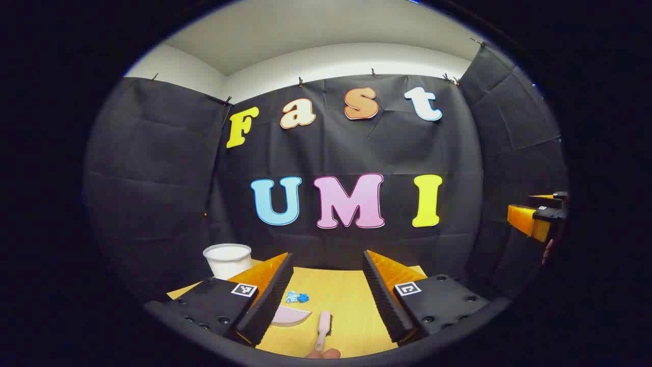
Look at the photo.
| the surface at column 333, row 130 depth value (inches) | 34.9 |
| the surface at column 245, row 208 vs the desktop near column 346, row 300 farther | surface at column 245, row 208 |
